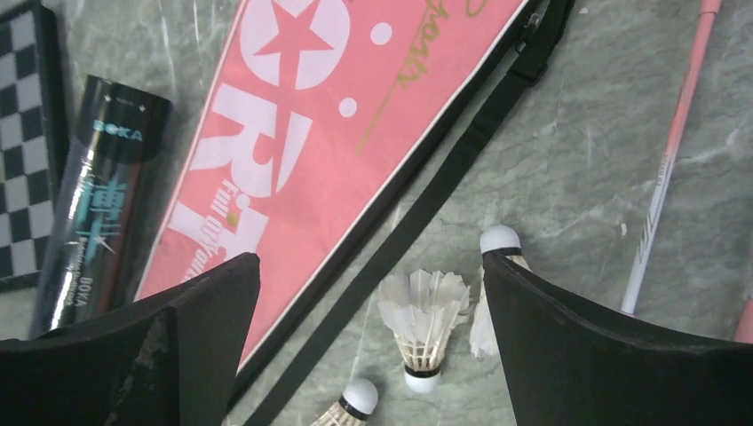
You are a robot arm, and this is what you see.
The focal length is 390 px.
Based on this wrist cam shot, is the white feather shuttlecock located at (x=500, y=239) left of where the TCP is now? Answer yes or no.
No.
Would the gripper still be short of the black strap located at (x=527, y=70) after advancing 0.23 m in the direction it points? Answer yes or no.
No.
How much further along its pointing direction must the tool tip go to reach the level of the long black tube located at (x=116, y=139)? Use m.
0.178 m.
